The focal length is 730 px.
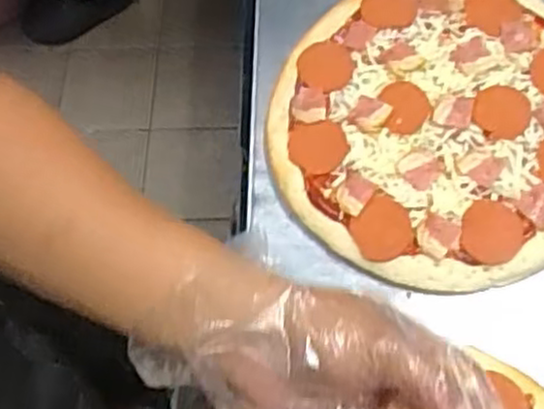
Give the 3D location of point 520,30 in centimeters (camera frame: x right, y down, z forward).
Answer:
(20.1, -14.0, 57.2)

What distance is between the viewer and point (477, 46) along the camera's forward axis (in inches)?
22.52

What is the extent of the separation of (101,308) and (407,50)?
328 mm

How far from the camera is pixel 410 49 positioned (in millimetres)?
578

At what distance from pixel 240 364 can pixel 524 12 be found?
390mm

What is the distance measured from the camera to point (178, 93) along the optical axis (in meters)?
1.68

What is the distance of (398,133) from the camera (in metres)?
0.55

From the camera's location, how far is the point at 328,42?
59.5 centimetres

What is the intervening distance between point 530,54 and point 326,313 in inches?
12.56

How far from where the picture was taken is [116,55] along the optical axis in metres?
1.81

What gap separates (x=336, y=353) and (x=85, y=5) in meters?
1.67

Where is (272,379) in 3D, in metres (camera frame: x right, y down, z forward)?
(0.001, 0.085, 0.367)

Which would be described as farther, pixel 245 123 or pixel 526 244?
pixel 245 123

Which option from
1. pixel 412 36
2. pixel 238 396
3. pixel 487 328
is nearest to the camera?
pixel 238 396

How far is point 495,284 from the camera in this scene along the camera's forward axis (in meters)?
0.52

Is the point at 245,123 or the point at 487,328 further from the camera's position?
the point at 245,123

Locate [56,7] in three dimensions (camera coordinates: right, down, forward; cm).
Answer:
(-55.3, -50.9, 189.2)

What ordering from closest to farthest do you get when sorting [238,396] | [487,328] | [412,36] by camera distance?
[238,396] < [487,328] < [412,36]

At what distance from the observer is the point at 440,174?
0.54 meters

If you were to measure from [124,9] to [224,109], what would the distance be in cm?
45.7

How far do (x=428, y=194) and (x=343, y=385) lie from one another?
20.8 centimetres

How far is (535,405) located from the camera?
1.581 ft
